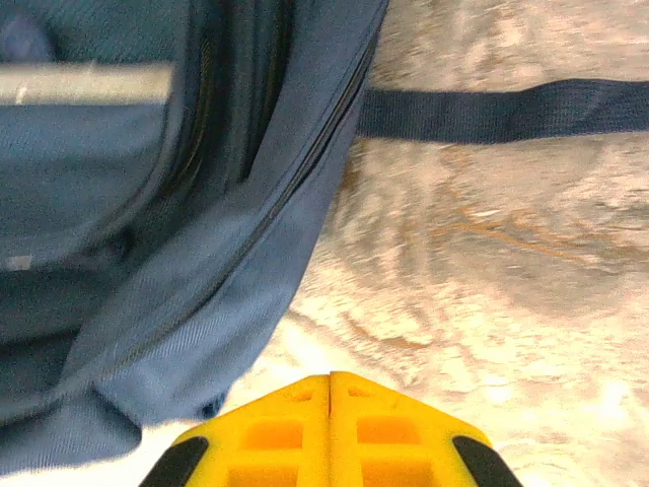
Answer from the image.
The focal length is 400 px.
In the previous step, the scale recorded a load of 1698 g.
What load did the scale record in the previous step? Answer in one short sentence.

The scale recorded a load of 1698 g.

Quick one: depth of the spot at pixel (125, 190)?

179 mm

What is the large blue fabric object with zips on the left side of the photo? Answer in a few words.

A blue bag

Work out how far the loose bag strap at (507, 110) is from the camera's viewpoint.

174 mm

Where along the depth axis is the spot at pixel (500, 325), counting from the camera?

172 mm

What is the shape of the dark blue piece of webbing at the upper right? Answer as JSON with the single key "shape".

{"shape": "long narrow strip"}

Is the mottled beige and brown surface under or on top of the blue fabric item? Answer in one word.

Under

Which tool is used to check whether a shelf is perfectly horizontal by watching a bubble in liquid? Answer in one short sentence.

A spirit level is used to check that.

